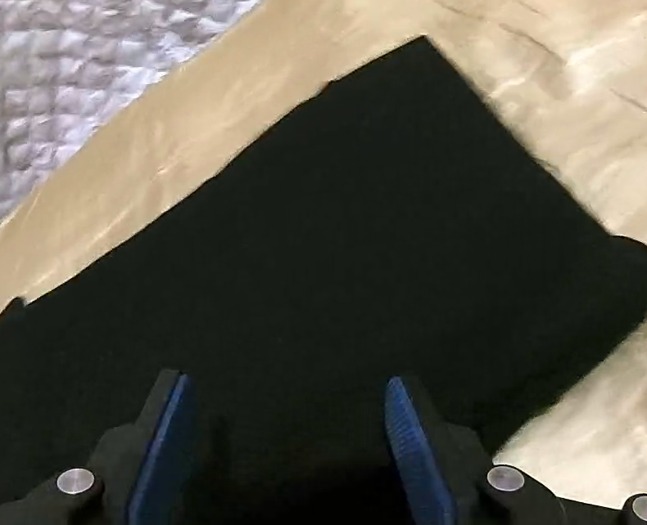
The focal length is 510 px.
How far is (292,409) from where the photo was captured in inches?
5.72

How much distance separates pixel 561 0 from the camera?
221 mm

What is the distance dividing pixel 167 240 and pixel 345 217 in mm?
87

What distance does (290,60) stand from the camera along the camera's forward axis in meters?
0.322

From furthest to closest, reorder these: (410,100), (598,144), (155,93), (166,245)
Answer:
1. (155,93)
2. (166,245)
3. (410,100)
4. (598,144)

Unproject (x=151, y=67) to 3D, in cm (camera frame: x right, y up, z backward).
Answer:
(-18.2, 21.1, -49.2)

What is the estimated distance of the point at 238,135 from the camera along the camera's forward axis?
0.982 feet

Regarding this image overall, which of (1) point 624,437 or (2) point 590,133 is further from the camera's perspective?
(2) point 590,133

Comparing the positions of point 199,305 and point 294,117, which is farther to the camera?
point 294,117

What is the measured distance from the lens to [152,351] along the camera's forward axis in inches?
7.24

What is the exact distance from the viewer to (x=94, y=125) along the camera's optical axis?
49.7cm

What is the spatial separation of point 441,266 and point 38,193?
1.405ft

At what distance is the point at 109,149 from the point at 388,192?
1.002ft

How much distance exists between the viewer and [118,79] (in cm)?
48.7

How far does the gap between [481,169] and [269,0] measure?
0.316 meters

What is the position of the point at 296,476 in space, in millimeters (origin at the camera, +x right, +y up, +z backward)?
(-7, -60, -133)

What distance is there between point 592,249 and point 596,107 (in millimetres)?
81

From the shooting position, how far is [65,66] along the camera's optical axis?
0.456 metres

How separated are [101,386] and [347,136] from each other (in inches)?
5.61

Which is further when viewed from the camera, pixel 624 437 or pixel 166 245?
pixel 166 245

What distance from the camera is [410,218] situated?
167 mm

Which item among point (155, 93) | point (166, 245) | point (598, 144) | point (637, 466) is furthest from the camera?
point (155, 93)

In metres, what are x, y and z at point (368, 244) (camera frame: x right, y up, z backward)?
(0.015, 0.006, -0.169)
